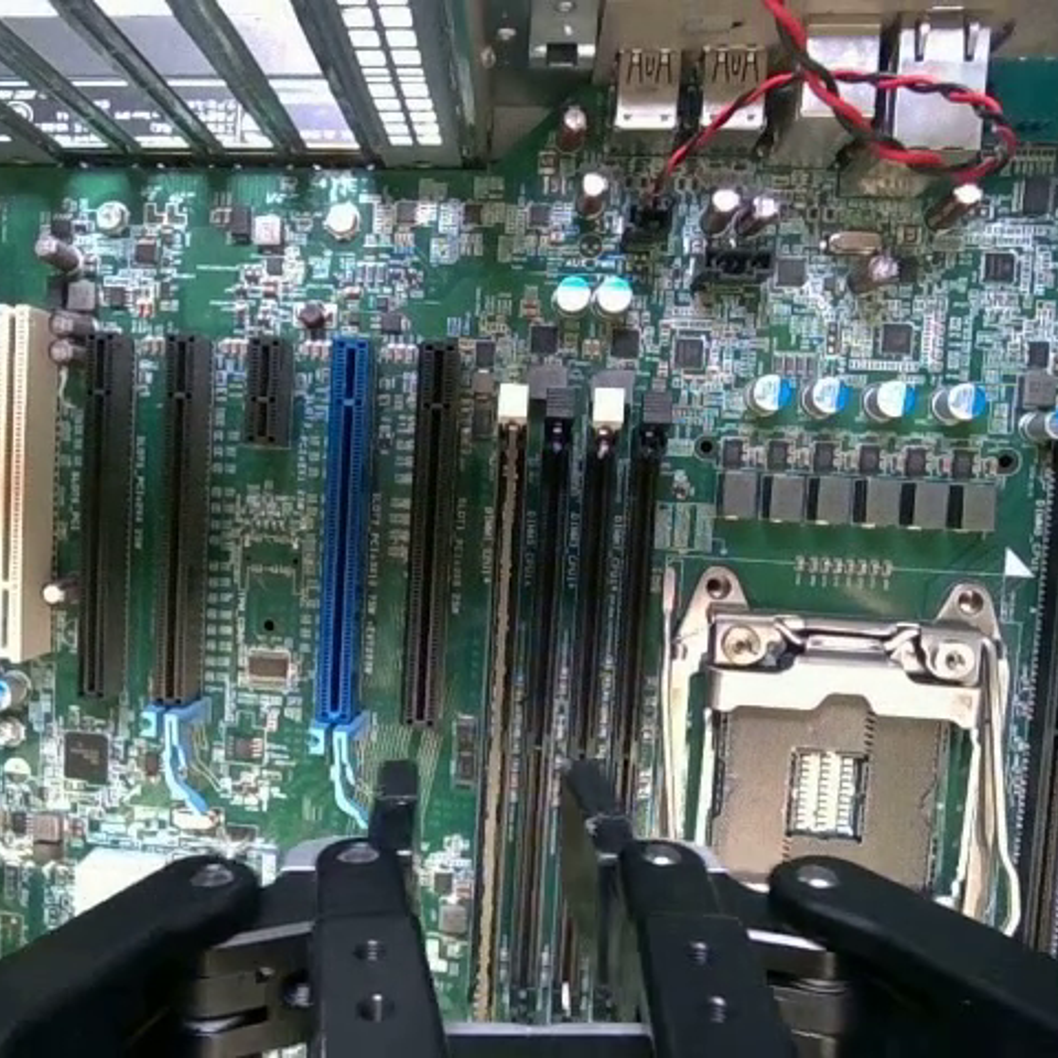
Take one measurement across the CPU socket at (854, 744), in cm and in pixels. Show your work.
Actual size ≈ 7.5 cm
Edge pixels: (664, 733), (1003, 754)
Size in pixels = √((1003 − 664)² + (754 − 733)²) = 340 px
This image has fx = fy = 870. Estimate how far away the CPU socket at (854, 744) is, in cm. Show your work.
Depth = focal length × actual size ÷ size in pixels = 870 × 7.5 ÷ 340 = 19.2 cm
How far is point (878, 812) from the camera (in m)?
0.199
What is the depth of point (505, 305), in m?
0.205
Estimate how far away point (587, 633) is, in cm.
20.4
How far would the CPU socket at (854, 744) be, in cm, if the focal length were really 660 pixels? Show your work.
Depth = focal length × actual size ÷ size in pixels = 660 × 7.5 ÷ 340 = 14.6 cm
